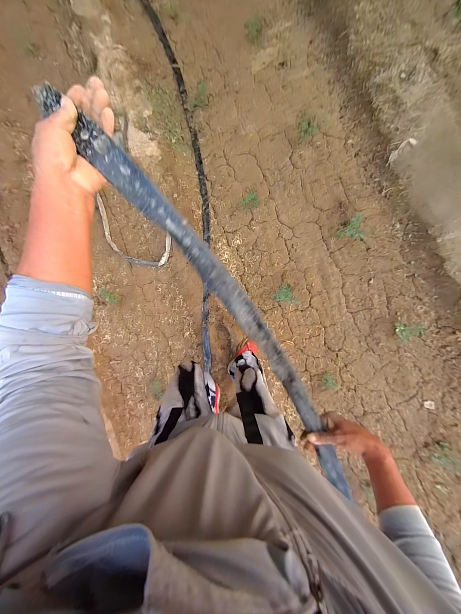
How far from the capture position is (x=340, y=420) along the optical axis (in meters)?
0.47

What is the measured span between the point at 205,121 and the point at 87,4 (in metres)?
1.02

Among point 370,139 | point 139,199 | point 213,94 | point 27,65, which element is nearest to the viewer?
point 139,199

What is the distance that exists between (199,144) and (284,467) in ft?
5.64

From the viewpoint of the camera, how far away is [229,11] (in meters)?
1.34

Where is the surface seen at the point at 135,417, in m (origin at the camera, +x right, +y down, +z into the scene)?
(-0.678, 0.796, 1.560)

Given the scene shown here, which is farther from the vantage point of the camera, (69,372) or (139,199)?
(139,199)

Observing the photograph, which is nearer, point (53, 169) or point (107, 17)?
point (53, 169)

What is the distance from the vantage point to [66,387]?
0.787 feet

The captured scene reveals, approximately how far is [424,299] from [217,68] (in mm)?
1901

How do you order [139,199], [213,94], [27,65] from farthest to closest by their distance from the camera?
1. [27,65]
2. [213,94]
3. [139,199]

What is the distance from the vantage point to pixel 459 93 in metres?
1.19

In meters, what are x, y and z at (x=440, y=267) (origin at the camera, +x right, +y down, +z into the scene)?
(1.173, -0.218, 1.215)

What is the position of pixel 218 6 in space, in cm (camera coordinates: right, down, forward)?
(-7.5, -186.9, 135.2)

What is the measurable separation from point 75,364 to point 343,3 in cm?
212.1

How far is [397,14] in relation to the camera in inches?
45.39

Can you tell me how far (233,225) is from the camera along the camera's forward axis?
55.63 inches

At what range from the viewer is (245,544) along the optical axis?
0.14 metres

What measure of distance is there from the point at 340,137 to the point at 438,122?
45.6cm

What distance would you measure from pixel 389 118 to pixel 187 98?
120.6 cm

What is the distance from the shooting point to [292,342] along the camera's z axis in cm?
138.9

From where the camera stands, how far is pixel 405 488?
379 millimetres

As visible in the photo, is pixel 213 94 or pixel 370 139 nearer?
pixel 370 139
